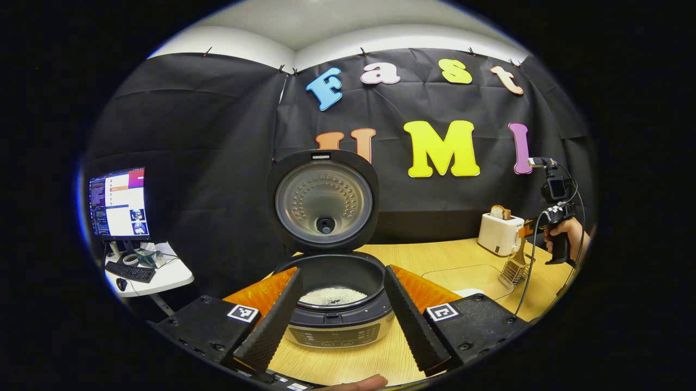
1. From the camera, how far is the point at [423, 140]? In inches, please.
24.6
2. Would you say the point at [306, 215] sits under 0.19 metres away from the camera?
No
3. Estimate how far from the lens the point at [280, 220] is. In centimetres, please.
34.5
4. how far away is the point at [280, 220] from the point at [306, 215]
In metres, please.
0.056
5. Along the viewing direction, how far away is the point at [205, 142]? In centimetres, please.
58.9
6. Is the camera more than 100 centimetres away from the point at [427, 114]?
No
